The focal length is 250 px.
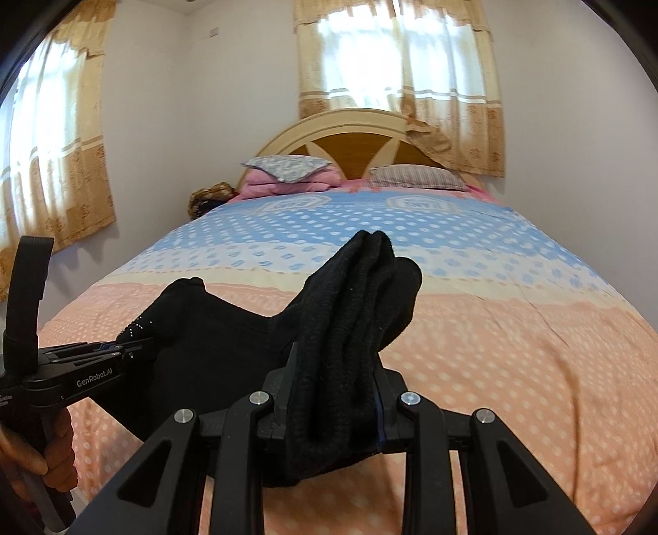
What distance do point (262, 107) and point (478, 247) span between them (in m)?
1.865

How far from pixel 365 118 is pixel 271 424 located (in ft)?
6.070

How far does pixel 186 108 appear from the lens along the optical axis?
157.5 cm

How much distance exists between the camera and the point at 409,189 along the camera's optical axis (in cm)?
129.1

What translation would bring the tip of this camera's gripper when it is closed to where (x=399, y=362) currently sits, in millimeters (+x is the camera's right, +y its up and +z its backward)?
(73, -50, -129)

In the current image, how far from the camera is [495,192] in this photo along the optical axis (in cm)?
153.8

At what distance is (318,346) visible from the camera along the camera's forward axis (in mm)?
95

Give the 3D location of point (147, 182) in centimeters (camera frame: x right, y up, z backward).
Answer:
(-137.4, 75.0, -139.8)

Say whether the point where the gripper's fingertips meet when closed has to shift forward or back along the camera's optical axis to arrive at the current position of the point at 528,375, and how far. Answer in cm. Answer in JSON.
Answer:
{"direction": "forward", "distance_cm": 7.2}

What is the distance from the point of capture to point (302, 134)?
160.2 centimetres

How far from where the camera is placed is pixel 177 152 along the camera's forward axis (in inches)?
64.77

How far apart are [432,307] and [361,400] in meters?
0.308

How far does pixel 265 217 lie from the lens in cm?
93.5

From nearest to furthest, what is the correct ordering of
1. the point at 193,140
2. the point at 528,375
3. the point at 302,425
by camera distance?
the point at 302,425 → the point at 528,375 → the point at 193,140

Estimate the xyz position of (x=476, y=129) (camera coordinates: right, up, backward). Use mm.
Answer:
(1013, 1074, -1306)

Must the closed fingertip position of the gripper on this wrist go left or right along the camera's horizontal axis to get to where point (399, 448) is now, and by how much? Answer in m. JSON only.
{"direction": "right", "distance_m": 0.019}

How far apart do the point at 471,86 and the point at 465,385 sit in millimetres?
1950

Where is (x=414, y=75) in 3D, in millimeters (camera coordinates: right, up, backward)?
(577, 1443, -1250)

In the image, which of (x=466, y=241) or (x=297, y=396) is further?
(x=466, y=241)

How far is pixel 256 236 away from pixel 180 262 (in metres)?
0.240

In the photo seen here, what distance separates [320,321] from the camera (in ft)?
0.339

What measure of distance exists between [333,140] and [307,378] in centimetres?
182.2

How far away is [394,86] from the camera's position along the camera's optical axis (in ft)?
4.352

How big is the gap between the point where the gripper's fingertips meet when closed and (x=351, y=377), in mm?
41

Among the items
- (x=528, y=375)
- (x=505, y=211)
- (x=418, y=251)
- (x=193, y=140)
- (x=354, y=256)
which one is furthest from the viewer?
(x=193, y=140)

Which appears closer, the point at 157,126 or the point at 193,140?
the point at 157,126

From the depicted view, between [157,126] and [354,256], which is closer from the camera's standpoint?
[354,256]
